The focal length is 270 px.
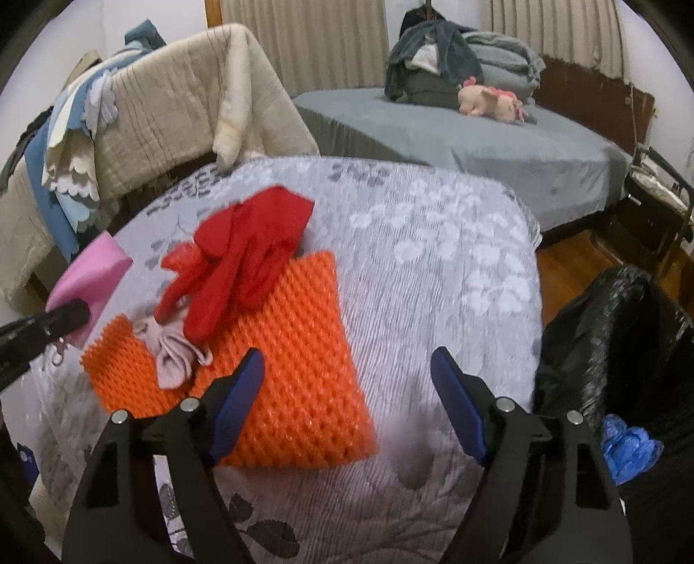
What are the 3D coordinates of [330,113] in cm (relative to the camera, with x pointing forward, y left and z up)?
(99.0, 7.7, 74.7)

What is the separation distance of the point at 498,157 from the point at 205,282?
69.0 cm

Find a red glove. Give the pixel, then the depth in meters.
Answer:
(243, 256), 0.169 meters

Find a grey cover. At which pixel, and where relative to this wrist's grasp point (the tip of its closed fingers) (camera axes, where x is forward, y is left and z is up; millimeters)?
[477,134], offset (475, -366, 463)

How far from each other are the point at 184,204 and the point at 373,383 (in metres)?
0.374

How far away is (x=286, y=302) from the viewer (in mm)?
169

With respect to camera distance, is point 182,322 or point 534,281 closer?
point 182,322

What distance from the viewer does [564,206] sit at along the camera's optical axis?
2.441 feet

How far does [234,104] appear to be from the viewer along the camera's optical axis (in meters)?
0.340

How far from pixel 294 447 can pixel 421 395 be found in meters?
0.072

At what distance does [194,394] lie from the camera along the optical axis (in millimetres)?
125

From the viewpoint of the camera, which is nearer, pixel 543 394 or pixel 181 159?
pixel 543 394

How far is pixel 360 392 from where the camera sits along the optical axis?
0.407 feet

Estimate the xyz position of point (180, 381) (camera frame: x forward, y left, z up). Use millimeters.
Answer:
(122, 95, -55)

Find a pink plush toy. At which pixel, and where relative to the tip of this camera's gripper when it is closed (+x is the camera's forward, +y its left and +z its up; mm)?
(489, 101), offset (653, -579, 787)

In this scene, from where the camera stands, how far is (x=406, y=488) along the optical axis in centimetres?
9.7

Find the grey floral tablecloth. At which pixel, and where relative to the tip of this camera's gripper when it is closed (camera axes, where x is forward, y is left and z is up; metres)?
(434, 260), offset (0.073, -0.067, 0.055)

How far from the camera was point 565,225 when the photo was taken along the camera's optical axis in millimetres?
831

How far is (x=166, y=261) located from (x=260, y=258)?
0.085 m

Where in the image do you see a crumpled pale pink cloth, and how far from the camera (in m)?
[173,352], 0.123 m

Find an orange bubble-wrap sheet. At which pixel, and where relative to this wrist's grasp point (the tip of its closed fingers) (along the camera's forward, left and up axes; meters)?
(286, 347), offset (0.017, 0.036, 0.001)

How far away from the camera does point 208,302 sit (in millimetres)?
135

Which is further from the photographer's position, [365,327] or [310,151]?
[310,151]
